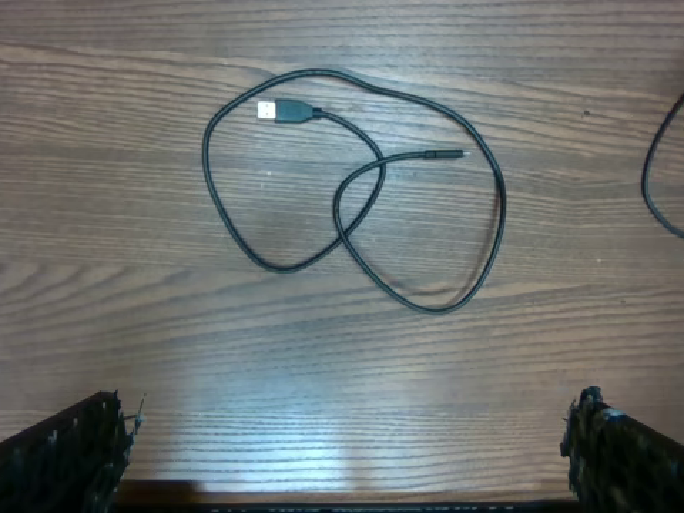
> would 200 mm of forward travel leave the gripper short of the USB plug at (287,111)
Yes
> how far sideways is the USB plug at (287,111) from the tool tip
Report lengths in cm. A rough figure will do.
Left by 5 cm
